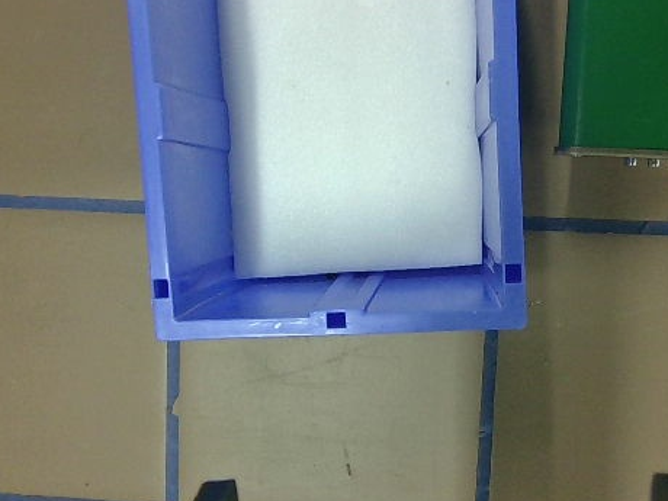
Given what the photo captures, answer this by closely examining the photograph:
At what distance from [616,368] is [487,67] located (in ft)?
0.81

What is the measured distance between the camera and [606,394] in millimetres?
478

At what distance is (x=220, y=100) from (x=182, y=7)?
65 mm

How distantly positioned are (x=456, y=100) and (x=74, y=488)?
0.42 metres

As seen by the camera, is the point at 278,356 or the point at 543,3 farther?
the point at 278,356

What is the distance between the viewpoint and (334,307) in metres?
0.37

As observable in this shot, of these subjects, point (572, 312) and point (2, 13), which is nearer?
point (572, 312)

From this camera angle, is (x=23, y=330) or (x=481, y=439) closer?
(x=481, y=439)

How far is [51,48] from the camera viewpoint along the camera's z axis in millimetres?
519

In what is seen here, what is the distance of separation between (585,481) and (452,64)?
0.32m

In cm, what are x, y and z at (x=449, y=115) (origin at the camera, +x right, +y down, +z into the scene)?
(7.7, -9.0, 44.3)

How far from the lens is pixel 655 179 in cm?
45.6

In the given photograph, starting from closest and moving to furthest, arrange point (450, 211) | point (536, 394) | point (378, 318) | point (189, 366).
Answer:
point (378, 318)
point (450, 211)
point (536, 394)
point (189, 366)

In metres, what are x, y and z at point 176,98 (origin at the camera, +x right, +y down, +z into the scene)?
(-0.088, -0.086, 0.387)

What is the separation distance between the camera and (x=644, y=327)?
18.45 inches

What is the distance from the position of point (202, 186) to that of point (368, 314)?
14.1 cm

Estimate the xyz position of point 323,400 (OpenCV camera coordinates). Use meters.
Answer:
(-0.008, 0.114, 0.513)

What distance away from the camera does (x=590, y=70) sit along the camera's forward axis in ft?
1.28

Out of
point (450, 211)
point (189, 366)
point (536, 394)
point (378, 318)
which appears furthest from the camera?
point (189, 366)

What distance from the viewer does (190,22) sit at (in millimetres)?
419

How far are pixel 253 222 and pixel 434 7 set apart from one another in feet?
0.62

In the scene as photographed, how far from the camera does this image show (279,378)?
1.697 feet

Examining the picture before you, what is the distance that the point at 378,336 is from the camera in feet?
1.64
